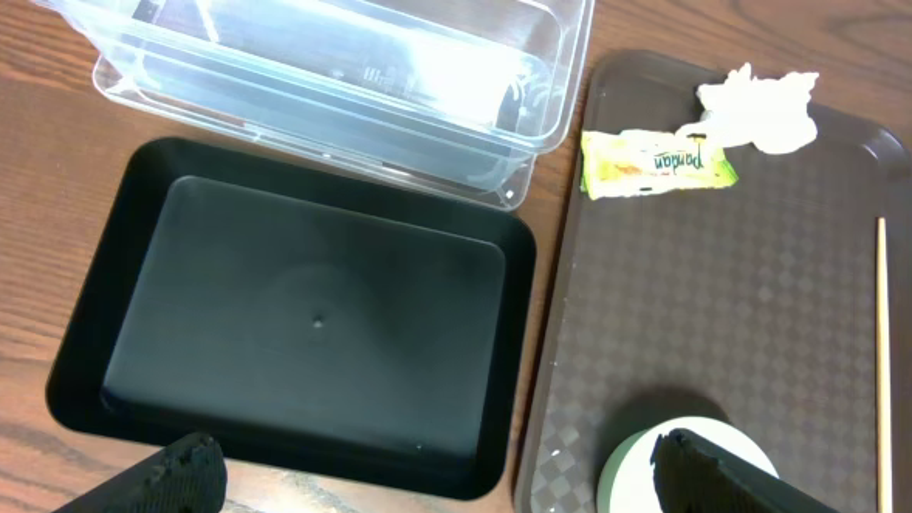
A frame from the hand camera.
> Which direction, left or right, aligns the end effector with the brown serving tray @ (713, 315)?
right
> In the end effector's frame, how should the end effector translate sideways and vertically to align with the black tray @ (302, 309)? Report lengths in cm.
left by 9.2 and down by 9.8
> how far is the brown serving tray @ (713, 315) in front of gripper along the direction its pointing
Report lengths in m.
0.266
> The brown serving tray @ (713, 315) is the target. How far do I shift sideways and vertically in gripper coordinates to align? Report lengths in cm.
right by 21.4 and down by 12.3
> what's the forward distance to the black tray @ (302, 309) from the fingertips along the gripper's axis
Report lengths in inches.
9.1
